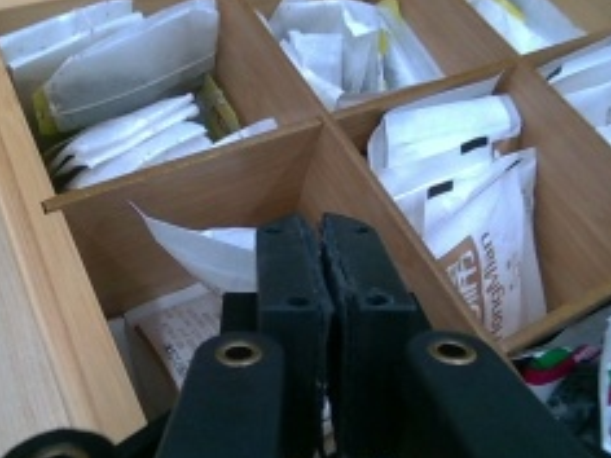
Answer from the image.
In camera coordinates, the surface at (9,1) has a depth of 15 cm.
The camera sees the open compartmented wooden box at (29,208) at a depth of 12 cm.
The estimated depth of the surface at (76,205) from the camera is 12 cm.
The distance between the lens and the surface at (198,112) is 17 cm.
